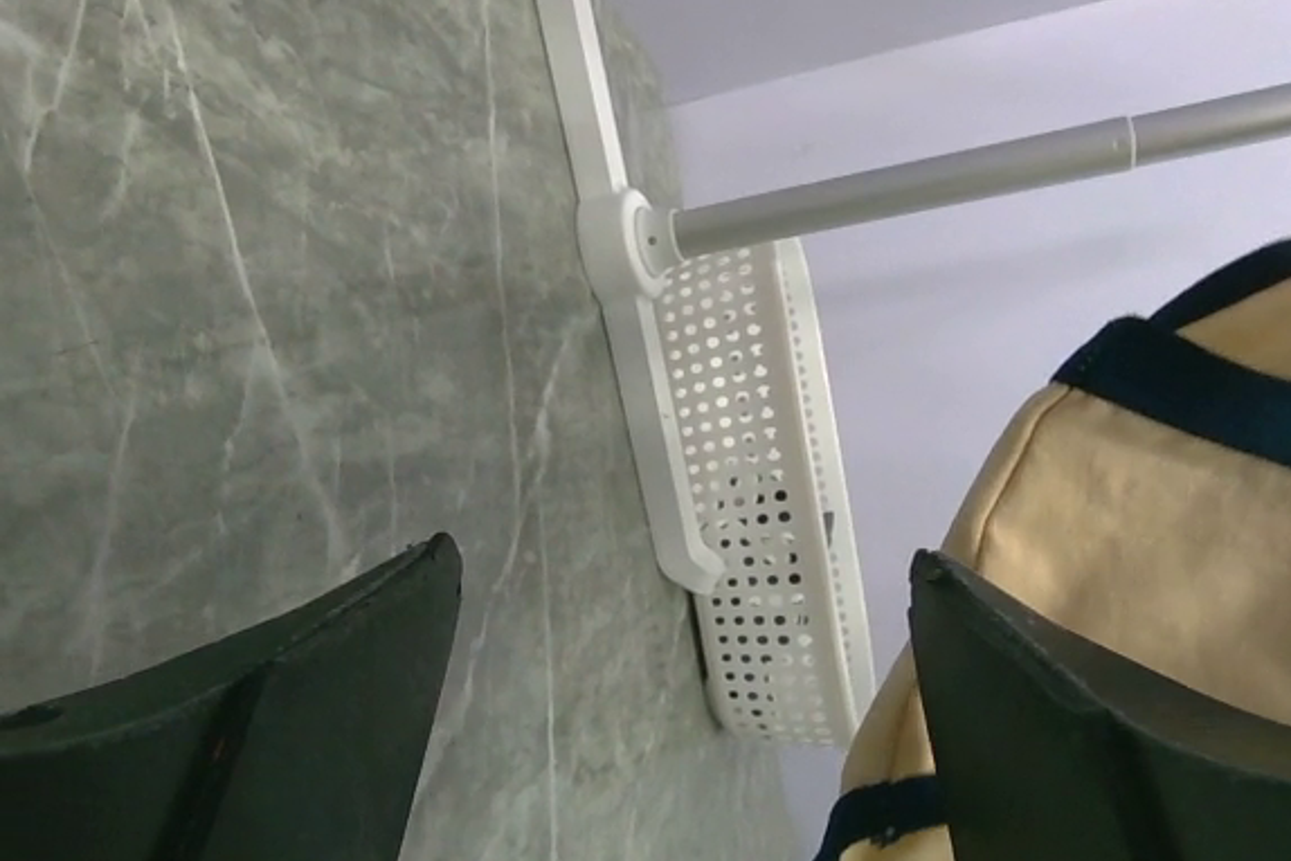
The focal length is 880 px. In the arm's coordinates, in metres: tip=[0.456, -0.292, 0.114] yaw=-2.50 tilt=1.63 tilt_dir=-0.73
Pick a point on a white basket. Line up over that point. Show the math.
White basket: at (781, 623)
Where the gripper would land: (198, 655)
Error right in the image: about 0.278 m
Error up in the image: about 0.225 m
Image right, in the arm's axes = (cos(yaw), sin(yaw)) = (cos(-2.50), sin(-2.50)) = (-0.801, -0.598)
Image up, in the arm's axes = (-sin(yaw), cos(yaw)) = (0.598, -0.801)
Move = error right * image right + error up * image up = 0.278 * (-0.801, -0.598) + 0.225 * (0.598, -0.801) = (-0.088, -0.346) m
Target = tip + move = (0.456, -0.292) + (-0.088, -0.346) = (0.368, -0.638) m
Distance to move = sqrt((-0.088)^2 + (-0.346)^2) = 0.357 m
Lined up before the move (within 0.02 m)? 0.357 >= 0.02, so no
